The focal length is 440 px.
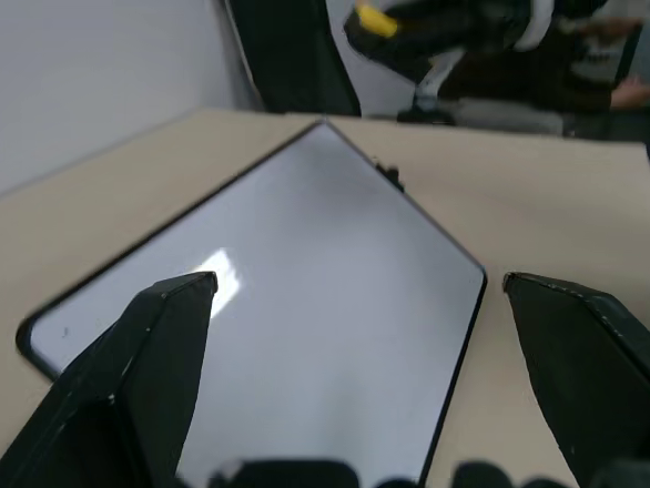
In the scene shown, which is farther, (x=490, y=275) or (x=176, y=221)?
(x=490, y=275)

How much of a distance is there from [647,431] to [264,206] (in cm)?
24.4

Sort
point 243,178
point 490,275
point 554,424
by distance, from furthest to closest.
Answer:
point 490,275, point 243,178, point 554,424

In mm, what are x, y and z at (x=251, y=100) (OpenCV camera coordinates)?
(-170, -331, 1011)

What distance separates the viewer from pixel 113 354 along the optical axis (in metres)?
0.064

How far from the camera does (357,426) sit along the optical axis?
0.230 meters

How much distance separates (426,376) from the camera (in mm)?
273

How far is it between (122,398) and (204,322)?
37 millimetres

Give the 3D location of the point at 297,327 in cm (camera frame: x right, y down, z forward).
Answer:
(-1.5, 4.7, 24.5)

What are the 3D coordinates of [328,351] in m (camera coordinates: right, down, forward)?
(0.002, 0.061, 0.247)

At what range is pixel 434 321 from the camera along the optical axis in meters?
0.307

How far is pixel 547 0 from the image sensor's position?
0.252 metres

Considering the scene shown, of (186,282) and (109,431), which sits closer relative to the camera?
(109,431)

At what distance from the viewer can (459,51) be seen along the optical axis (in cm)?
27.5

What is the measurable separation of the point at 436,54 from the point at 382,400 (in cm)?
21.5

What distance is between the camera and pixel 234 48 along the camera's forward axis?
3.055 feet

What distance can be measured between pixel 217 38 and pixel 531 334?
0.948 meters

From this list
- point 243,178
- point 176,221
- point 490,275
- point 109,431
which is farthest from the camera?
point 490,275

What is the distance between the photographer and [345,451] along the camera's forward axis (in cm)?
21.8

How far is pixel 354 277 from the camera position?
29.0 cm

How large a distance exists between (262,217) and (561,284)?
211mm

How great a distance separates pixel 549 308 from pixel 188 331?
71mm
